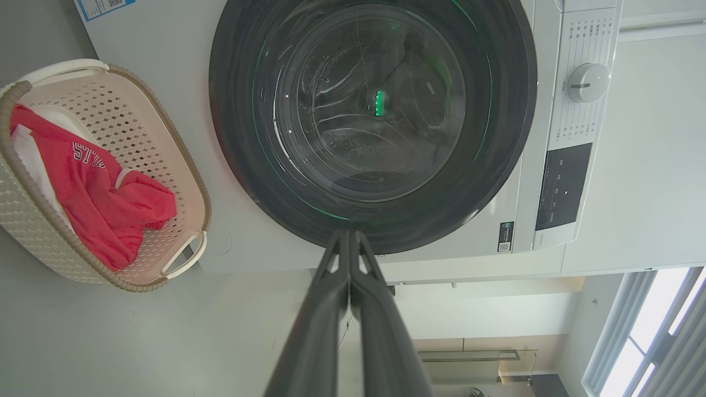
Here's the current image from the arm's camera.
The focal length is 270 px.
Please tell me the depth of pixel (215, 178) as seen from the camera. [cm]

44.2 cm

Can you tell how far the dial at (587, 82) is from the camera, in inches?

13.2 in

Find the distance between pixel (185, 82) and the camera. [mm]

375 mm

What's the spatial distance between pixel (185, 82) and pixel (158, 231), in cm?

21.9 cm

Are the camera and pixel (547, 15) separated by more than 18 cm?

yes

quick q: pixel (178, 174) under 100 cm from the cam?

yes

